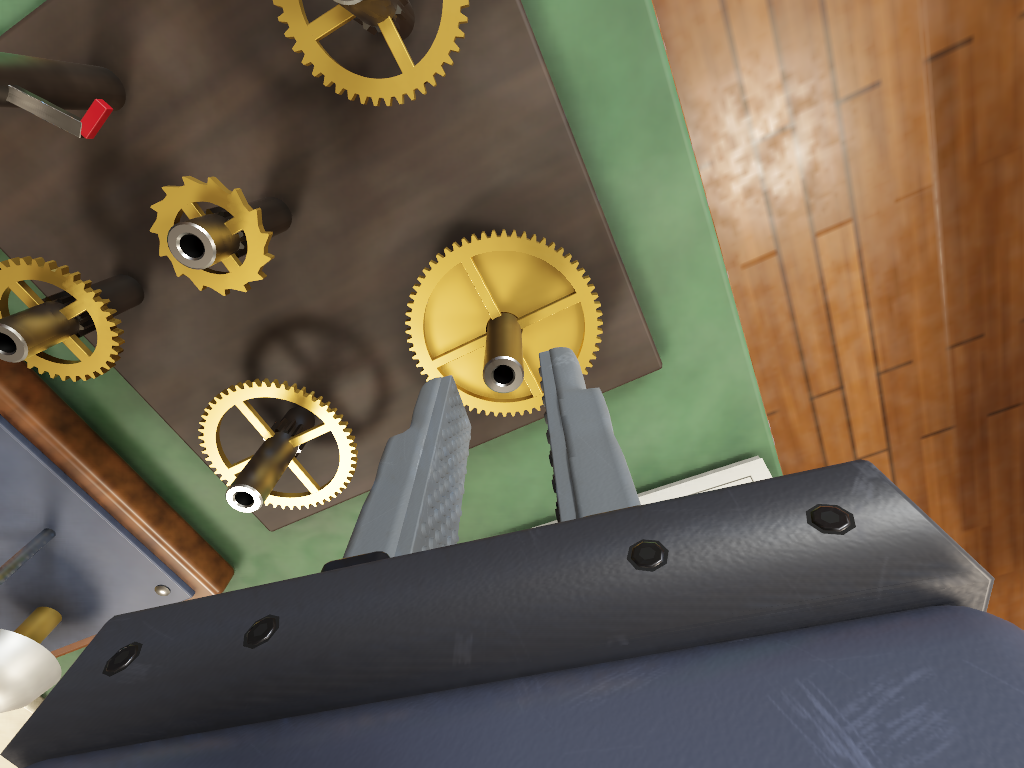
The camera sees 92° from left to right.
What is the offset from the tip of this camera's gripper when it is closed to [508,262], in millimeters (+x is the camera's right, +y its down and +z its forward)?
(1, -48, 32)

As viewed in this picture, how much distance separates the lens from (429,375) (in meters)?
0.206

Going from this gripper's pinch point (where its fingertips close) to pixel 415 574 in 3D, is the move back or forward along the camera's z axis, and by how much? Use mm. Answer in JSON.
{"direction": "back", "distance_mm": 90}

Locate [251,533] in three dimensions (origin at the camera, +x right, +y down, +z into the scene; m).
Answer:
(-0.148, 0.085, 0.284)

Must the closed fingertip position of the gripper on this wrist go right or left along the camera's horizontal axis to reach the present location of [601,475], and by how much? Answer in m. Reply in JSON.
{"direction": "right", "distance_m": 0.019}

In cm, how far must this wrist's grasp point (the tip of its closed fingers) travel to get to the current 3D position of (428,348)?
5.9

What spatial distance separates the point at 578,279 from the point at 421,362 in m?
0.071

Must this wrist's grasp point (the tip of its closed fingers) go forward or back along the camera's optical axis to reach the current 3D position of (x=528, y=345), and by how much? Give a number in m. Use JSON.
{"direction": "forward", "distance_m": 0.048}

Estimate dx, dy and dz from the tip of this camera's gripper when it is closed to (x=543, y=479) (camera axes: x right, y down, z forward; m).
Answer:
(0.019, 0.049, 0.112)

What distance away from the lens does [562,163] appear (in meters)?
0.187

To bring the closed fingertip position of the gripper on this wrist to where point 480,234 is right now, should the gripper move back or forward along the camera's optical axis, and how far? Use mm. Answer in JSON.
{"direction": "forward", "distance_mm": 43}

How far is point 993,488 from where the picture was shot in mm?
1288

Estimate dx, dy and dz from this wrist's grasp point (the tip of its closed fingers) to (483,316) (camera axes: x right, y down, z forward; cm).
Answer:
(-0.9, -2.9, 4.2)

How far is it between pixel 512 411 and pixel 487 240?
0.238ft

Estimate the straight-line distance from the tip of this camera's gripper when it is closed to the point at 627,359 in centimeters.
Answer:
8.8

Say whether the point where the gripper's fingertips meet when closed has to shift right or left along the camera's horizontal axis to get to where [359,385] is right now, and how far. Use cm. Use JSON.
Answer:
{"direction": "left", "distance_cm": 6.8}

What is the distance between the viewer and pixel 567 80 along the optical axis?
184 millimetres

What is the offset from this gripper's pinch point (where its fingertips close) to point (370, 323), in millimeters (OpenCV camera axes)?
(-59, -28, 60)

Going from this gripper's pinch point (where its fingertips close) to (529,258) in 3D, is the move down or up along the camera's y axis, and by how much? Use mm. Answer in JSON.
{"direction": "up", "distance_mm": 49}

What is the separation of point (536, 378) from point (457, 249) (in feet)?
0.205
